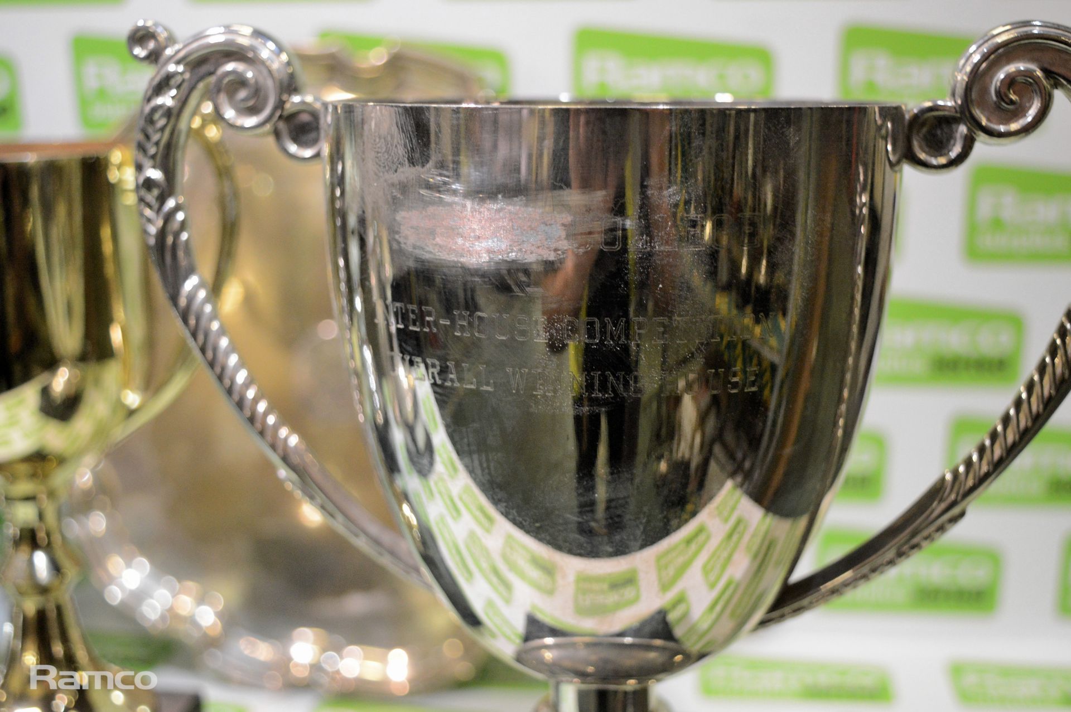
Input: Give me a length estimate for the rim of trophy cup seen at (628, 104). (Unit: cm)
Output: 14.6 centimetres.
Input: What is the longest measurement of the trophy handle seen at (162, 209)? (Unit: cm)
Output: 14.3 centimetres.
